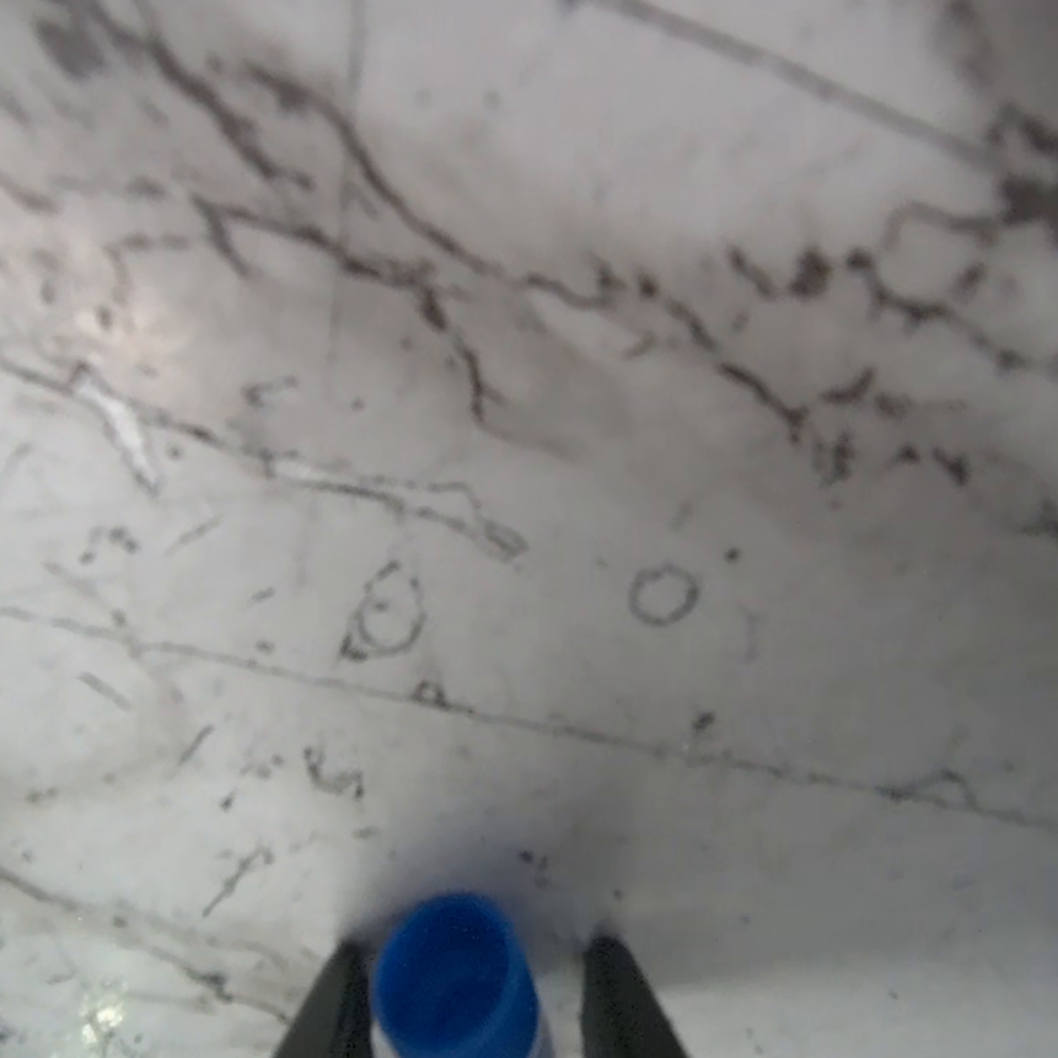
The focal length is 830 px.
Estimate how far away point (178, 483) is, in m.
0.060
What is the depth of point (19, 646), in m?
0.069
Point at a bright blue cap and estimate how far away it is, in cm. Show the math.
Position in the image: (454, 976)
Edge pixels: (383, 1031), (527, 969)
Apparent size = √((527 − 383)² + (1031 − 969)²) = 157 px
Actual size ≈ 1.6 cm
Distance = focal length × actual size / apparent size = 830 × 1.6 / 157 = 8.5 cm
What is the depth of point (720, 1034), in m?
0.104
